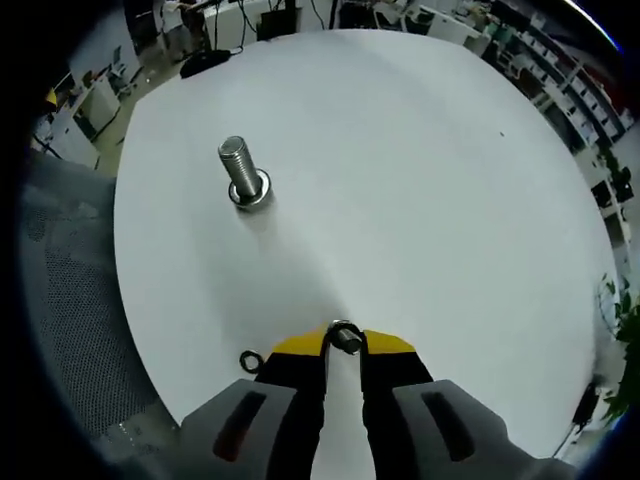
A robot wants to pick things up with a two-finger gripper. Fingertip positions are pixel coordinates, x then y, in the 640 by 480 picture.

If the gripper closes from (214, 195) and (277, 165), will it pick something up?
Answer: Yes

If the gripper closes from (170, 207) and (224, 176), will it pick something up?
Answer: No

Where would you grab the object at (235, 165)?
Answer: [[218, 188], [268, 162]]

